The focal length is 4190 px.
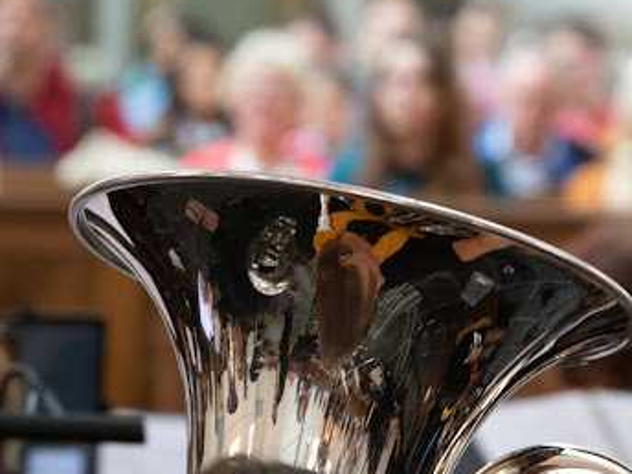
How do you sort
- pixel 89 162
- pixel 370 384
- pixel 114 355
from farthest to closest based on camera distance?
pixel 89 162
pixel 114 355
pixel 370 384

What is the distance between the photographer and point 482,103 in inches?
722

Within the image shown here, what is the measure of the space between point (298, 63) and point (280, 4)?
15.1 m

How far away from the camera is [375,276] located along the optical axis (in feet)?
9.21

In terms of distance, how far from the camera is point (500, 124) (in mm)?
15884

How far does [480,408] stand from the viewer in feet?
9.40

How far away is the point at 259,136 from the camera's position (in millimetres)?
11507

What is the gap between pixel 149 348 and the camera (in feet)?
35.7

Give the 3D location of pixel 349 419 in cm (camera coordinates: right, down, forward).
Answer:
(2, 12, 280)

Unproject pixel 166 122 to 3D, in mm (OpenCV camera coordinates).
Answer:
(-612, -469, 17118)

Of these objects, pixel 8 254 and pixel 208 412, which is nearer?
pixel 208 412

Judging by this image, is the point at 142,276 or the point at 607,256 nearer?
the point at 142,276

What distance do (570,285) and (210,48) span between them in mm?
15265

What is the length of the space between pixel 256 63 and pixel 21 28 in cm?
259

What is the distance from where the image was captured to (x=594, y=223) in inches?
438

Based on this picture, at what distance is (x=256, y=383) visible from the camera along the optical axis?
9.22ft

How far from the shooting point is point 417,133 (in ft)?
40.3

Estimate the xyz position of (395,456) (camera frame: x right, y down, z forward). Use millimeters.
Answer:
(54, 148, 2818)

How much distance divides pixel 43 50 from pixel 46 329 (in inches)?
330

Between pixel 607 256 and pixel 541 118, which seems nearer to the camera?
pixel 607 256

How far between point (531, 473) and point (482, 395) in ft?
0.71

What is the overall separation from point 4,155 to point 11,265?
10.4ft

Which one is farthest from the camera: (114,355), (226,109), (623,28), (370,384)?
(623,28)
